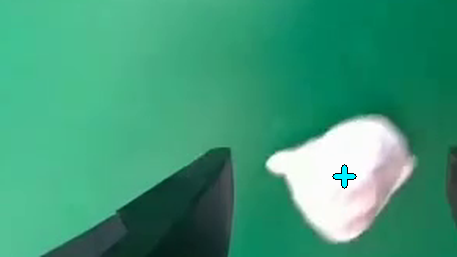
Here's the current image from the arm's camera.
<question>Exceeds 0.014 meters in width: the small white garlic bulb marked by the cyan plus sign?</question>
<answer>yes</answer>
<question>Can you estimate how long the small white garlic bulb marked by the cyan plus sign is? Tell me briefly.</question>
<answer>Maybe 0.037 meters.</answer>
